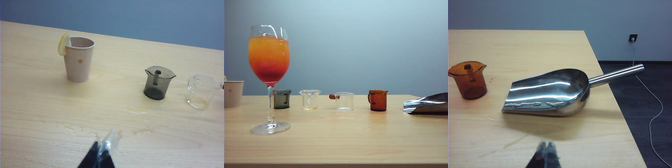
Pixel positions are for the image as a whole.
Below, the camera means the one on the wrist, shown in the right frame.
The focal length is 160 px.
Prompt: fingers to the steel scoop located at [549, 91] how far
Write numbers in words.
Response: Twenty-three centimetres

